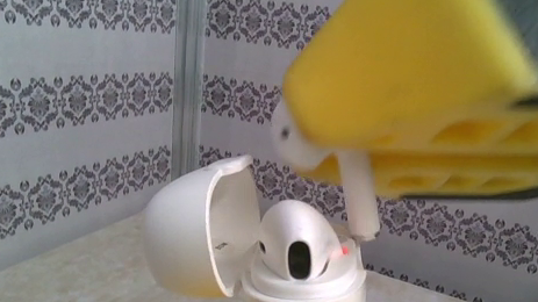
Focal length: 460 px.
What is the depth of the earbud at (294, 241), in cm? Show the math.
Actual size ≈ 1.4 cm
Endpoints: (270, 268), (320, 213)
Apparent size = √((320 − 270)² + (268 − 213)²) = 74 px
Distance from the camera = focal length × actual size ÷ apparent size = 460 × 1.4 ÷ 74 = 8.7 cm
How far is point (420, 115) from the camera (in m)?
0.07
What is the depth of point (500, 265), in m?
0.69
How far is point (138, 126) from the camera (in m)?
0.77
